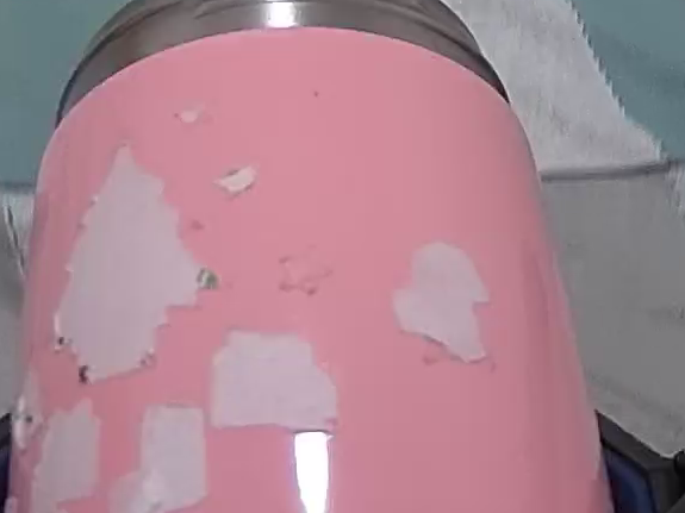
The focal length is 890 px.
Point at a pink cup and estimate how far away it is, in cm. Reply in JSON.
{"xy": [306, 417], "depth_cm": 8.3}
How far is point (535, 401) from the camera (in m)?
0.092
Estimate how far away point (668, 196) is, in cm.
25.1
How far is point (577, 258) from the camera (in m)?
0.233
